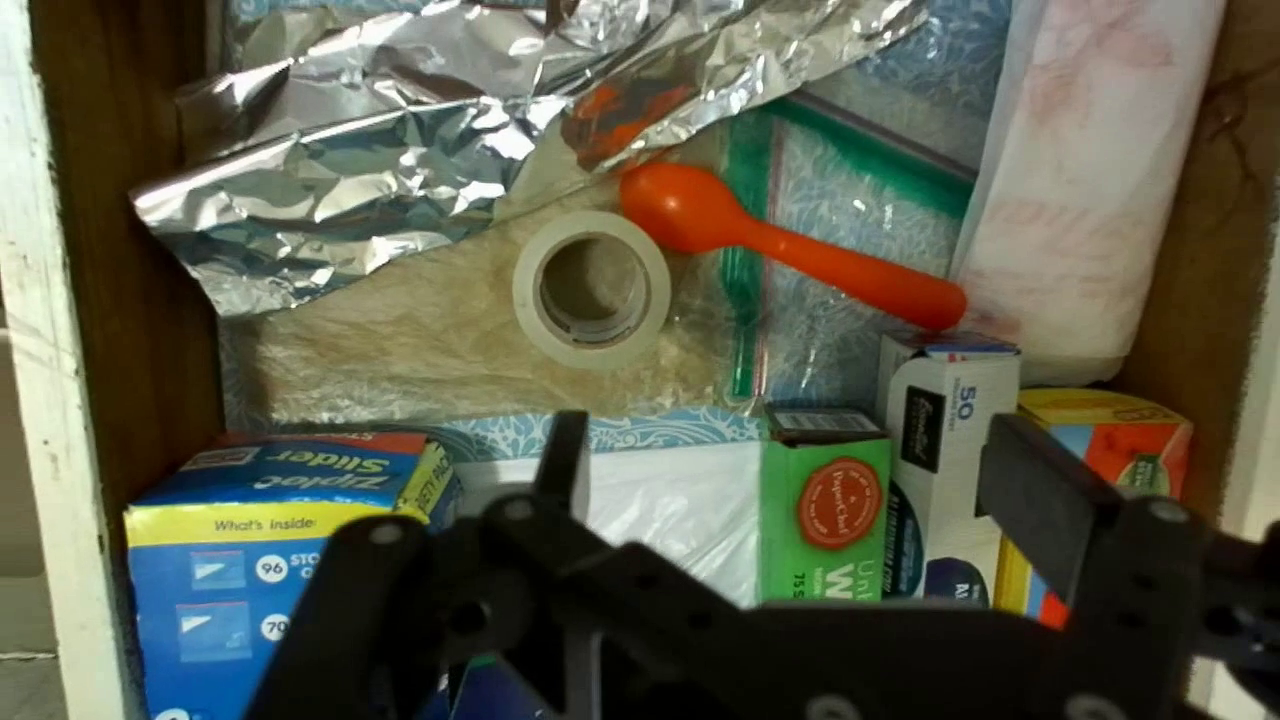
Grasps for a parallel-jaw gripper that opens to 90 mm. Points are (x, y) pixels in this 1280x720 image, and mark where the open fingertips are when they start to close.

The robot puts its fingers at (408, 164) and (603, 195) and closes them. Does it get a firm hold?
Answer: No

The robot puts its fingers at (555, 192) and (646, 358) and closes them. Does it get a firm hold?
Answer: Yes

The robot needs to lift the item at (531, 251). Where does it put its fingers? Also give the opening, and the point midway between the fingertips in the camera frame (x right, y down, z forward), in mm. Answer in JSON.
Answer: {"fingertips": [[494, 274], [689, 288]], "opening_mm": 79, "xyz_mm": [-21, -33, 299]}

